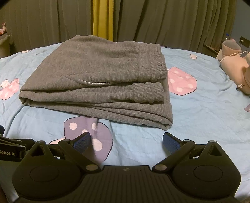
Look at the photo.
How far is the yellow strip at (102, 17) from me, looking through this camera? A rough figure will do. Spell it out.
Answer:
eighty-one centimetres
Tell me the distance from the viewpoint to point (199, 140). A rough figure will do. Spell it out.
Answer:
sixteen centimetres
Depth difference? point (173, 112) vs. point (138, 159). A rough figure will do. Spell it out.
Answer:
six centimetres
